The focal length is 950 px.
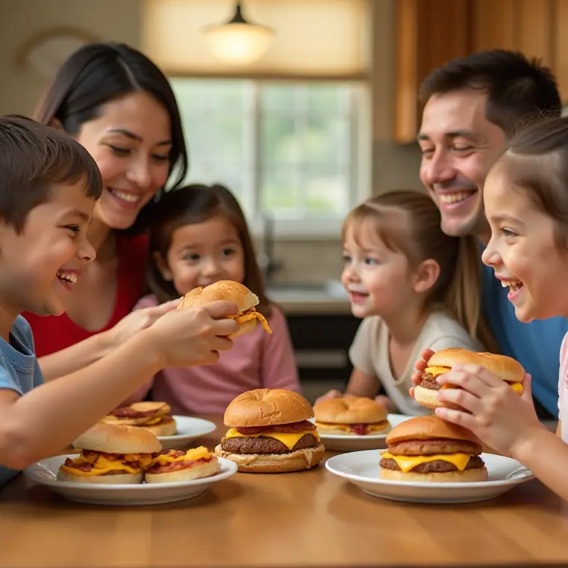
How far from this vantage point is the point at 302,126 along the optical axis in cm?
621

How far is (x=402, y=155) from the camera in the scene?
20.0 feet

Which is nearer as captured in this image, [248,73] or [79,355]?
[79,355]

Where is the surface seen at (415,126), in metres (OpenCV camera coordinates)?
(0.79, -0.94, 5.70)

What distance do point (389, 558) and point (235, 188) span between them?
5.28m

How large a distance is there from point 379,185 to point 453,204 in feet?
12.7

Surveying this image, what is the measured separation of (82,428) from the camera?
1.22 meters

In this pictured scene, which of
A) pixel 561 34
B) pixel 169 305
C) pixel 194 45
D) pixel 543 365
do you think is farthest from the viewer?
pixel 194 45

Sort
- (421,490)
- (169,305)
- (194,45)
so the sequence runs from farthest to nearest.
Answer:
(194,45) → (169,305) → (421,490)

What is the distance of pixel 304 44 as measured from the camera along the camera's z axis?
6.03 metres

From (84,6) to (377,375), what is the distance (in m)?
4.18

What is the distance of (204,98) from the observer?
613 cm

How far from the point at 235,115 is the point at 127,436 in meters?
5.05

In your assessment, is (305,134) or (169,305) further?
(305,134)

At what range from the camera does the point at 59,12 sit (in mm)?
5857

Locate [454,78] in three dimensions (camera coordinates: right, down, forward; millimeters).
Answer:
(411, -495, 2287)

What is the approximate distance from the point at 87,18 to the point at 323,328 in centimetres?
267

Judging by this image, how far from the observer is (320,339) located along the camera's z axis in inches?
180

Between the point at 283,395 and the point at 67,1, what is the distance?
195 inches

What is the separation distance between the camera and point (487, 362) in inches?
52.6

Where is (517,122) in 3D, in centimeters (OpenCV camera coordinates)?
(50, -34, 202)

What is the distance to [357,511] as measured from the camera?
1216 millimetres

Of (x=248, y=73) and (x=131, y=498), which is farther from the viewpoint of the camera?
(x=248, y=73)
